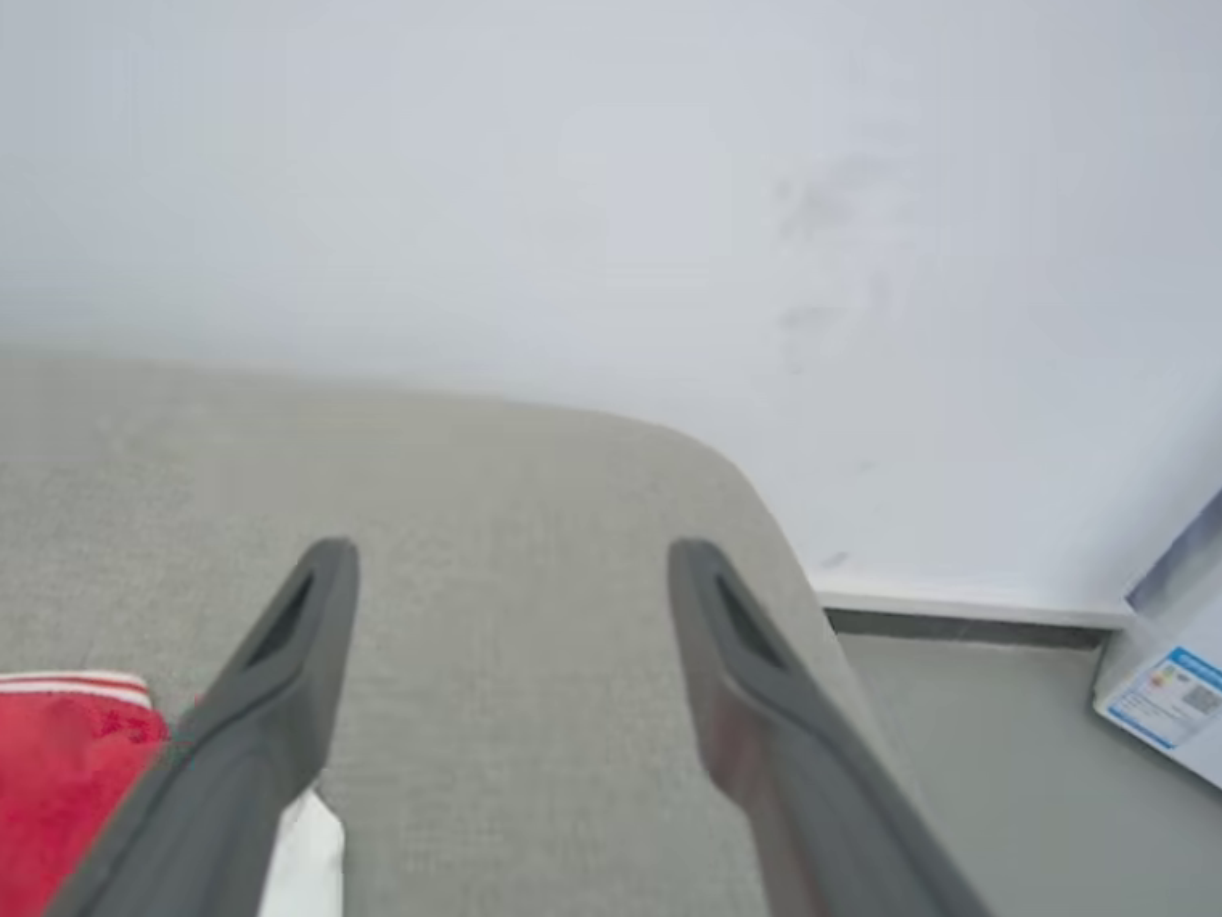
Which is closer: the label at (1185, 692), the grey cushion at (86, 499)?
grey cushion
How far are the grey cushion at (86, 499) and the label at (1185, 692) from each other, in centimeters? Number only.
98.4
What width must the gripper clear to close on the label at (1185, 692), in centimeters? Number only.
9.8
